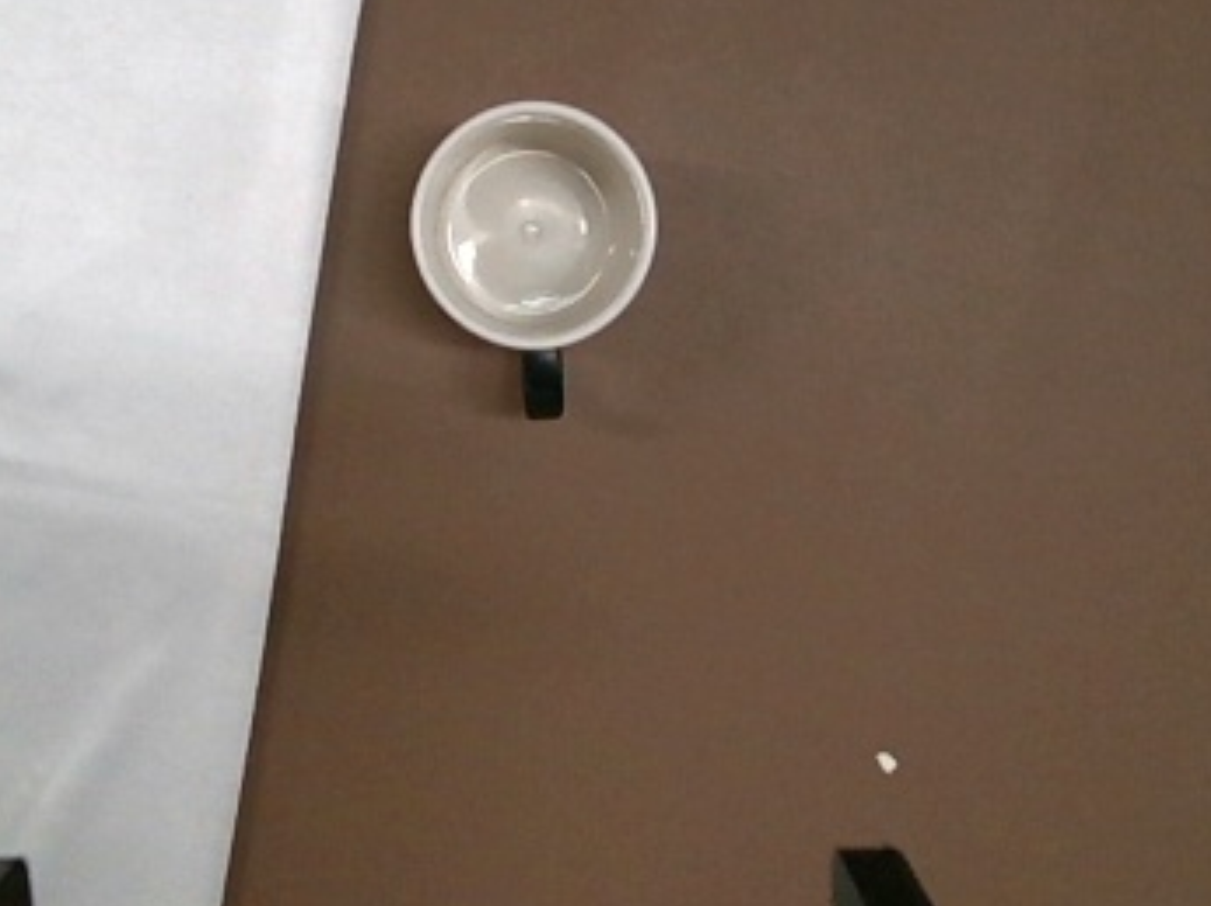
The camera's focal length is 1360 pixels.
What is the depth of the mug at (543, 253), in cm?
57.0
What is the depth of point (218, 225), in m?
0.60
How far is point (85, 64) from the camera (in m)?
0.60
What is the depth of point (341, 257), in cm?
60.6
